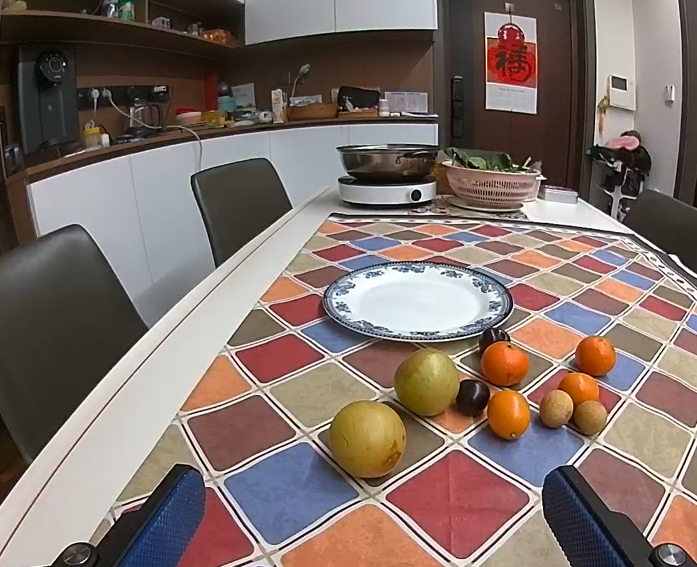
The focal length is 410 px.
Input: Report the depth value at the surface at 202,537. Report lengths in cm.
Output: The surface at 202,537 is at a depth of 19.8 cm.
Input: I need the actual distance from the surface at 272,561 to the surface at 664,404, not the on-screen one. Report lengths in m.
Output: A string stretched from the surface at 272,561 to the surface at 664,404 would measure 0.342 m.
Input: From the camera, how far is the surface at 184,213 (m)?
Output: The surface at 184,213 sits 1.337 m from the camera.
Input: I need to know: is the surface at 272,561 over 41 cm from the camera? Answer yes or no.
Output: no
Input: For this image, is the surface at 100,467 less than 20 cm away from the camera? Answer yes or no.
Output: no
